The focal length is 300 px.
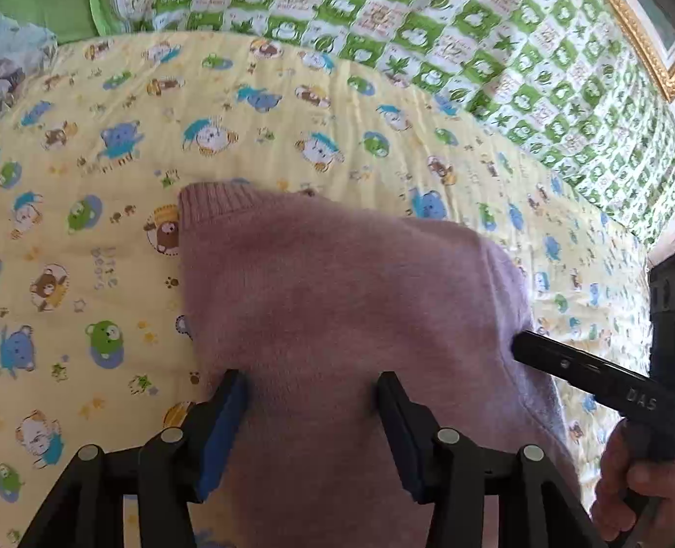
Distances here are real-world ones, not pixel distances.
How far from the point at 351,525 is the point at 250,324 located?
0.331 ft

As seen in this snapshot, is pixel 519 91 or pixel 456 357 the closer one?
pixel 456 357

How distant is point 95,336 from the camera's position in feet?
0.421

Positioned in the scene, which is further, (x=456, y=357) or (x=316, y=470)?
(x=456, y=357)

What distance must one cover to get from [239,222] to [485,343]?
15.6 cm

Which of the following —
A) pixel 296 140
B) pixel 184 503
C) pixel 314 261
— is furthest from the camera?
pixel 296 140

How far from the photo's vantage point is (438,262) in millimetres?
170

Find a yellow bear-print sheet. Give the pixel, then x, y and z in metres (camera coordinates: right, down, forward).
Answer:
[72,215], at (-0.172, -0.043, 0.141)

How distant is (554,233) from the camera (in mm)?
341

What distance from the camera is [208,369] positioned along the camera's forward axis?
118 mm

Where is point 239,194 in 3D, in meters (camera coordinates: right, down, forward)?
(-0.051, -0.043, 0.151)

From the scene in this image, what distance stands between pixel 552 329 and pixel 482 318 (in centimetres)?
20.3

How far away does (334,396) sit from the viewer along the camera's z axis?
0.392 feet

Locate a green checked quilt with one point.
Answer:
[465,43]

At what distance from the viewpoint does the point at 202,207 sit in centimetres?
14.7

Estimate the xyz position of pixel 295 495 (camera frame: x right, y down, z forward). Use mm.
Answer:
(-16, 91, 100)

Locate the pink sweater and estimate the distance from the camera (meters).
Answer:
(332, 314), 0.136 meters

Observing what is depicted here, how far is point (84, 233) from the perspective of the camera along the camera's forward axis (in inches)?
5.59

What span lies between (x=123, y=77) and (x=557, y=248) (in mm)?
529

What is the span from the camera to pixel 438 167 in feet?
0.896
